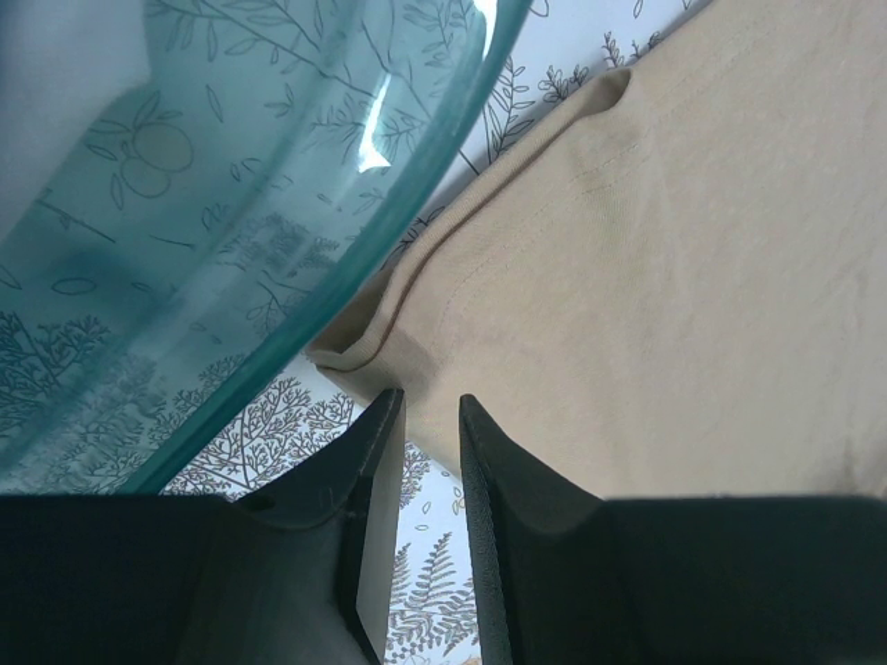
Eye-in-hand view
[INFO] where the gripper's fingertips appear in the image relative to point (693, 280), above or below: Below
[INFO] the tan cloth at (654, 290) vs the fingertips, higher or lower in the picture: Higher
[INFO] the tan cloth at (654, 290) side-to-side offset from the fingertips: Right: 86 mm
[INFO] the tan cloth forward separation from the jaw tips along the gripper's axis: 66 mm
